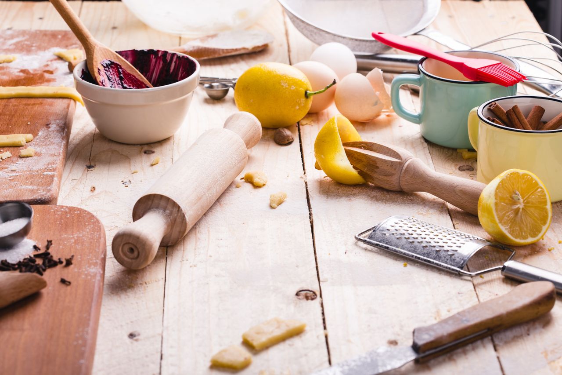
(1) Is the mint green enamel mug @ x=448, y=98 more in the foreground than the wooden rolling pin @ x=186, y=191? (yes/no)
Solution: no
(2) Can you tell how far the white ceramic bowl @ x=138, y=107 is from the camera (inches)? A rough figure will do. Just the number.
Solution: 31
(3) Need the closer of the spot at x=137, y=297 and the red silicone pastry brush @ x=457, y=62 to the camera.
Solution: spot at x=137, y=297
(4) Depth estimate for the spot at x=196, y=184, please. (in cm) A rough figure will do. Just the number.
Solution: 69
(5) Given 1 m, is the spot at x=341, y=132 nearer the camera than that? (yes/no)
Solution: yes
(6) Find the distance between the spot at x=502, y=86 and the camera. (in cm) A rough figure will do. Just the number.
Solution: 78
